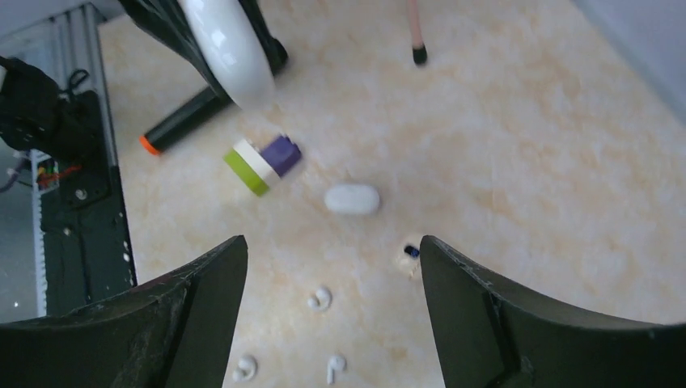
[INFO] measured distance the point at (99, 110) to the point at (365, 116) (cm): 41.7
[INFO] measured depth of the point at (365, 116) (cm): 48.4
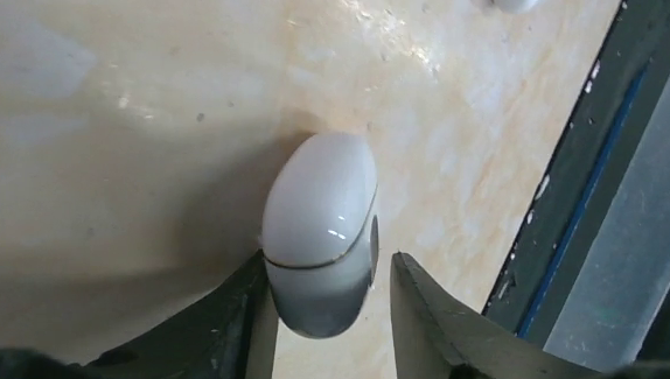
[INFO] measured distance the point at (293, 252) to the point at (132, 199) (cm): 3.9
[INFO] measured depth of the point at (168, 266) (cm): 12.8
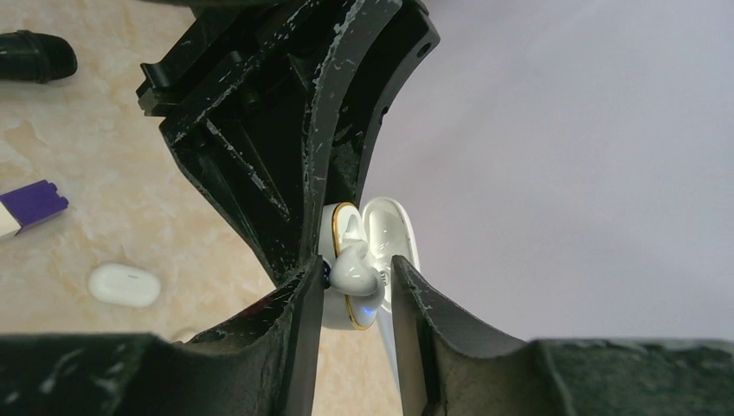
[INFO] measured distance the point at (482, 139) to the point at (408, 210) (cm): 18.3
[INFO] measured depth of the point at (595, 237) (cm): 52.7
